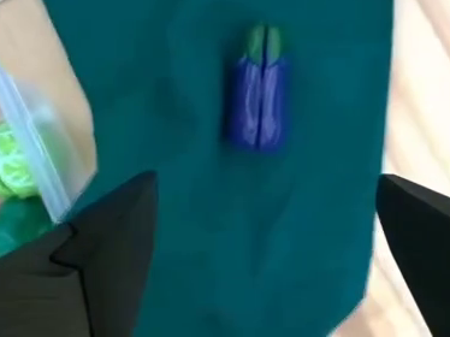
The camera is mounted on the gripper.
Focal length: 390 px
jaw tip to the pale green leafy toy vegetable near (6, 159) distance: 18.1 centimetres
axial distance tip to the small dark blue toy eggplant near (258, 100): 11.3 centimetres
